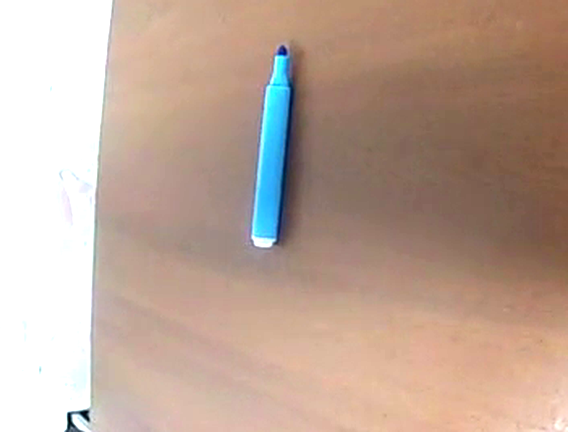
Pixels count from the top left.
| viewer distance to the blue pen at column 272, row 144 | 41cm |
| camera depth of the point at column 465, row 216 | 30cm |
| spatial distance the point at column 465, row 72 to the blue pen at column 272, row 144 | 14cm |
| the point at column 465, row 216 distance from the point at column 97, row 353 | 50cm |
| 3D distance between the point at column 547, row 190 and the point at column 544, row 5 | 8cm |
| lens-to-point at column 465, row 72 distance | 30cm |
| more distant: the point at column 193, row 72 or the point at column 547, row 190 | The point at column 193, row 72 |
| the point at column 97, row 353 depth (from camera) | 69cm |
